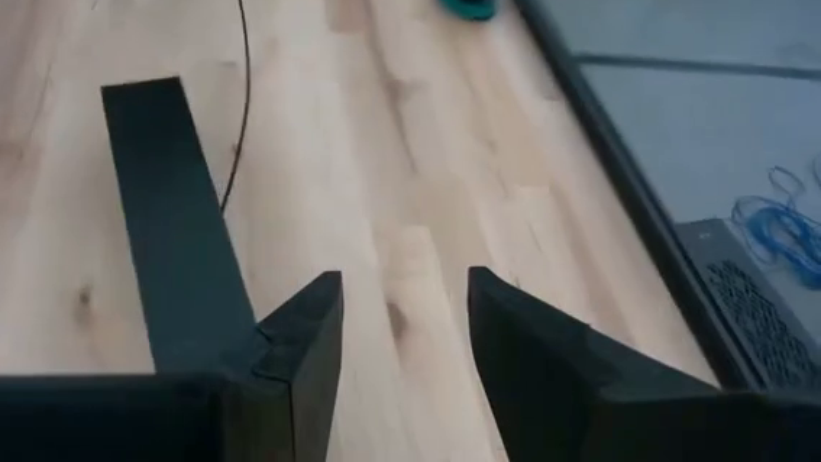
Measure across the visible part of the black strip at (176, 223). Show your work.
Actual size ≈ 5.1 cm
Opposite edges: (129, 233), (221, 214)
Size in the image = √((221 - 129)² + (233 - 214)²) = 94 px
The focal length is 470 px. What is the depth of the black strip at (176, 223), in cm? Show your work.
Distance = focal length × actual size / size in the image = 470 × 5.1 / 94 = 25.5 cm
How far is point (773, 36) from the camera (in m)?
2.327
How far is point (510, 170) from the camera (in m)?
0.395
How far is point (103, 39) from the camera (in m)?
0.391
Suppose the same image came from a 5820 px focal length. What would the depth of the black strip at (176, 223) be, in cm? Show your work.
Distance = focal length × actual size / size in the image = 5820 × 5.1 / 94 = 315.8 cm
